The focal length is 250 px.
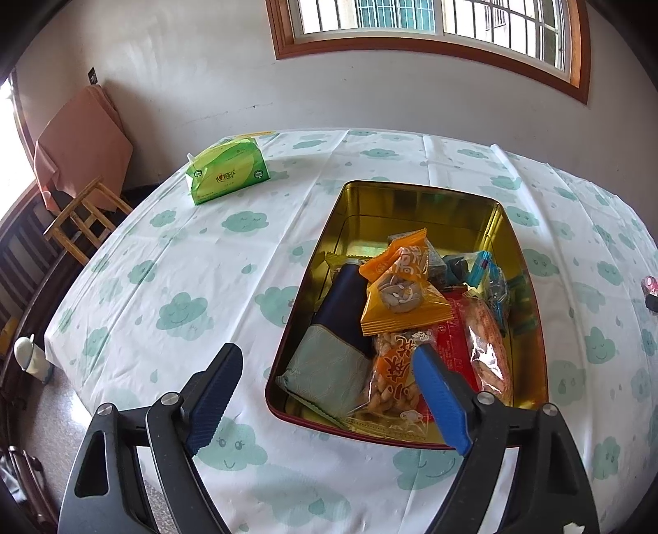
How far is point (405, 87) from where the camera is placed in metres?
0.844

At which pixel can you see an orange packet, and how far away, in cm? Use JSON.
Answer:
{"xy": [401, 288], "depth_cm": 16.1}

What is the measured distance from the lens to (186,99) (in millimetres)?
1107

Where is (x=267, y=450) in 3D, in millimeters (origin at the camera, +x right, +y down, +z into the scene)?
(-43, 122, 147)

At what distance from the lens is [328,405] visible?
14.4 centimetres

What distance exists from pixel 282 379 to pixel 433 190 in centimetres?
22.9

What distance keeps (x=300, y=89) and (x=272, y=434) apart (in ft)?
4.367

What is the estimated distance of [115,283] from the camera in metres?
0.281

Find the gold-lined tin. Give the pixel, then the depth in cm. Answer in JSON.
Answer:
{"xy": [411, 206], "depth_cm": 26.2}

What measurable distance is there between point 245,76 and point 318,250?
136.3 centimetres

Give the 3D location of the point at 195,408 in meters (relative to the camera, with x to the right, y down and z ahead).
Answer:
(-0.043, 0.042, 0.067)

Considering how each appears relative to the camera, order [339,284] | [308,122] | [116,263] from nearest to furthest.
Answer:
[339,284], [116,263], [308,122]

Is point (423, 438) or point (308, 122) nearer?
point (423, 438)

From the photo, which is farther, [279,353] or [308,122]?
[308,122]

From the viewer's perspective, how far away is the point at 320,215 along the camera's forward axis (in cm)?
30.7

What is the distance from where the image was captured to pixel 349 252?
0.852 ft

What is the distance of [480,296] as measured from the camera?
0.567ft

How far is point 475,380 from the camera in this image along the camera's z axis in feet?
0.460

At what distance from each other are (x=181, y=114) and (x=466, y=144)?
65.79 inches
